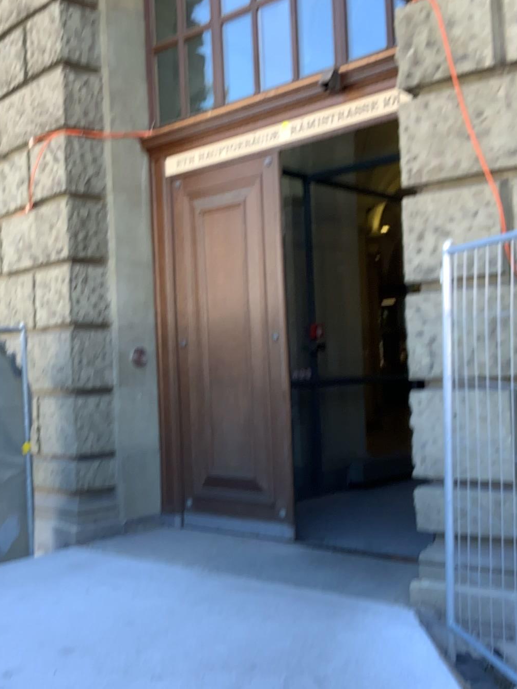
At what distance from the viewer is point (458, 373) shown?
4061 mm

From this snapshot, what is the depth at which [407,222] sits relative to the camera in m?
4.41

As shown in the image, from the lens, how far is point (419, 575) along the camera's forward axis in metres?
4.50

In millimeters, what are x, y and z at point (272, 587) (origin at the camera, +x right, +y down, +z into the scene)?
(80, 1402, 4829)

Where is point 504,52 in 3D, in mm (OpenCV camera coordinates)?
(1195, -1417, 4108)

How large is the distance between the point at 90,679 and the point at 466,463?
2085 mm

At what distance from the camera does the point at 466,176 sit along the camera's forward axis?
166 inches

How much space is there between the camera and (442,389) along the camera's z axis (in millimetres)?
4070

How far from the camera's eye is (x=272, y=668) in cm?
367

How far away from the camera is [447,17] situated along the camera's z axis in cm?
429

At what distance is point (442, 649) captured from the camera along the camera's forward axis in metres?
3.97

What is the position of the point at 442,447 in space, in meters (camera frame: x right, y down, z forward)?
(0.90, 0.50, 4.10)

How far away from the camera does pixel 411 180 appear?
4388 millimetres
